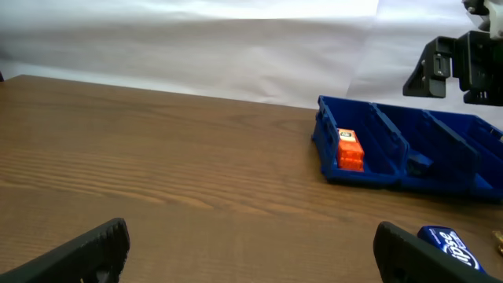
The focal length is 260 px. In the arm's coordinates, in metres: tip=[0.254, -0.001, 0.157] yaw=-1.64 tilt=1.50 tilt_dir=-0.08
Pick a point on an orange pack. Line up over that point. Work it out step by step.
Orange pack: pixel (350, 150)
Where the gripper would land: below the picture
Gap right in the picture ≈ 0.159 m
Gap up in the picture ≈ 0.277 m
Picture right, in the arm's axes = (cos(yaw), sin(yaw)) = (cos(-1.64), sin(-1.64)) = (-0.069, -0.998)
Picture up, in the arm's axes = (-sin(yaw), cos(yaw)) = (0.998, -0.069)
Move = gap right × picture right + gap up × picture up = 0.159 × (-0.069, -0.998) + 0.277 × (0.998, -0.069) = (0.265, -0.178) m
Target = tip + move = (0.254, -0.001) + (0.265, -0.178) = (0.519, -0.179) m
Length of the move = √(0.265² + (-0.178)²) = 0.319 m
Lined up before the move (within 0.02 m)? 0.319 ≥ 0.02, so no
